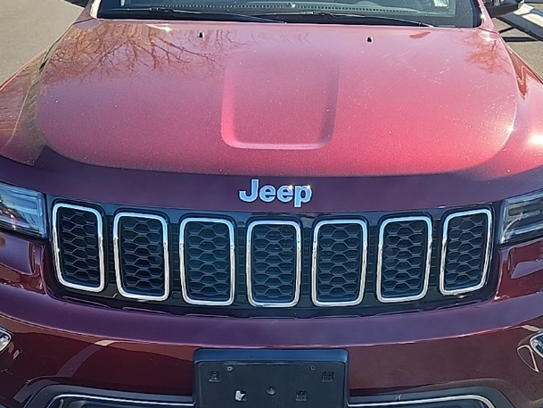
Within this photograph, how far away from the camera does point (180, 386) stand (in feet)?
6.74

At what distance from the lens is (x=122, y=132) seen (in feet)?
7.12

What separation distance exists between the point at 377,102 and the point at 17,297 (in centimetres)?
118

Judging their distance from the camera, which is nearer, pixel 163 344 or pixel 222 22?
pixel 163 344

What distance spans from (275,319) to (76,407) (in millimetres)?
622

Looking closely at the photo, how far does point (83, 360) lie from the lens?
2.08 metres

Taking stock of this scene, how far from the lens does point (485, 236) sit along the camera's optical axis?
206 cm

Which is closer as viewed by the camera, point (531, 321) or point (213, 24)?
point (531, 321)

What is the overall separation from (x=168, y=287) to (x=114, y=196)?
0.28 meters

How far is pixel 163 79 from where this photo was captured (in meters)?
2.51

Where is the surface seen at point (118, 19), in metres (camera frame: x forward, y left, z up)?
(3.25, 0.65, 0.78)

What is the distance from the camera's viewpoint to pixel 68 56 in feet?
9.29

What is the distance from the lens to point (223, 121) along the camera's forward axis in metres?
2.20

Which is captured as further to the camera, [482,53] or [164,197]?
[482,53]

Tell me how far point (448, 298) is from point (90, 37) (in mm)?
1770

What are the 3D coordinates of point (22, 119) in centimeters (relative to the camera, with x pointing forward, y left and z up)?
(236, 75, 26)

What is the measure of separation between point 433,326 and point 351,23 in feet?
5.16

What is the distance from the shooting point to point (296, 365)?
6.52 feet

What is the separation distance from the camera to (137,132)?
216 cm

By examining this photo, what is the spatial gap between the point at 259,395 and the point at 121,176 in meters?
0.68

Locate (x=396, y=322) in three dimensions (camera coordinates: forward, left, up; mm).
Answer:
(2024, -332, -314)
